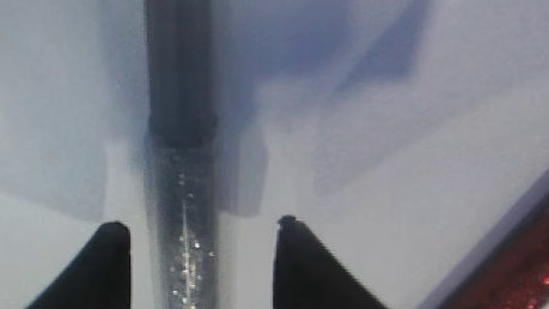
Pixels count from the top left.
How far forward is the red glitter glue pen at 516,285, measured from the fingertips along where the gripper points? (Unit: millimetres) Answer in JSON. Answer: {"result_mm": 18}
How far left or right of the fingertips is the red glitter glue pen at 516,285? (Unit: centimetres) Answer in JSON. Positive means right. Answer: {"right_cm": 8}
